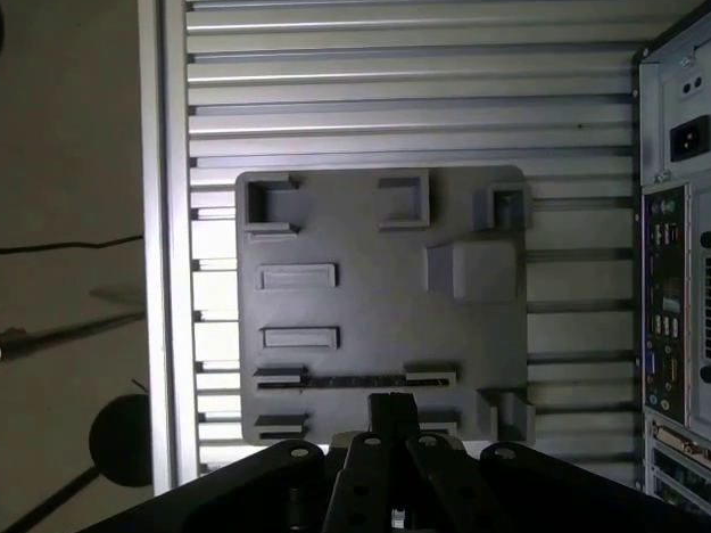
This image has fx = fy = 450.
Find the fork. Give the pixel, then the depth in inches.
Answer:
not in this picture
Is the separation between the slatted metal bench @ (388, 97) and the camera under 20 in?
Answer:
yes
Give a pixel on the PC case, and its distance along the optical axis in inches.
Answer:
(678, 280), 11.5 in
